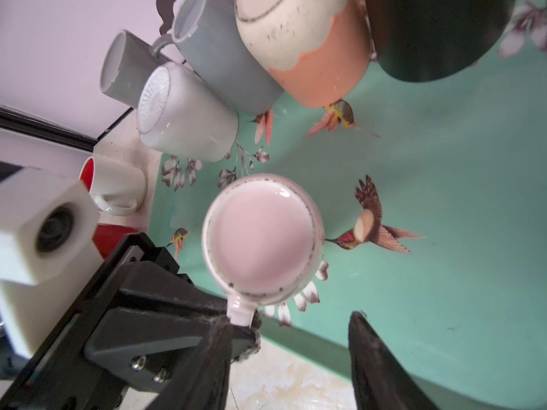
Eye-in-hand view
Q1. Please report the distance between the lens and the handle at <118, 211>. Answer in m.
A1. 0.383

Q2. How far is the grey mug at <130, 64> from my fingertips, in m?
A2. 0.319

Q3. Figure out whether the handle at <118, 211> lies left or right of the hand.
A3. left

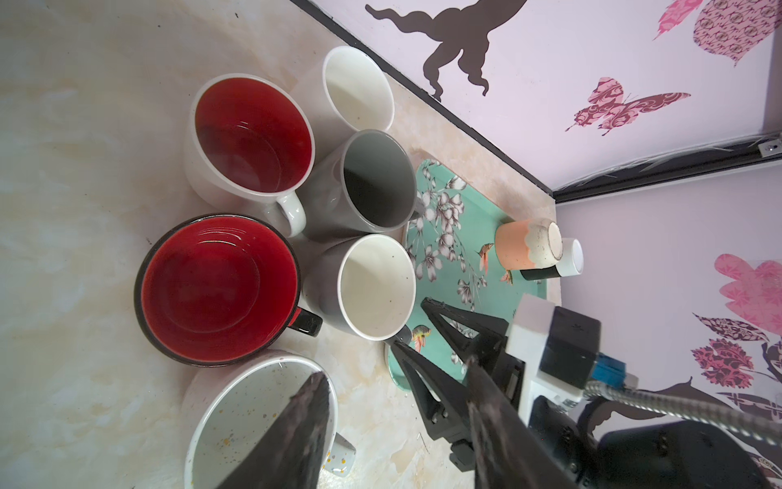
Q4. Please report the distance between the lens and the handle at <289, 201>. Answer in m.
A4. 0.215

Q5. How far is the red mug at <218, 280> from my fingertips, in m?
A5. 0.208

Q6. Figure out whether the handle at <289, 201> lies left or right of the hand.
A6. left

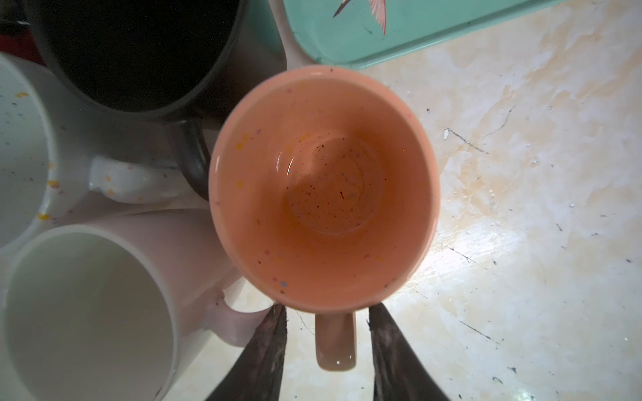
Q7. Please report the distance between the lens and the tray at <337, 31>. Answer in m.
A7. 0.166

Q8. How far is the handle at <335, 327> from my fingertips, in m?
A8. 0.006

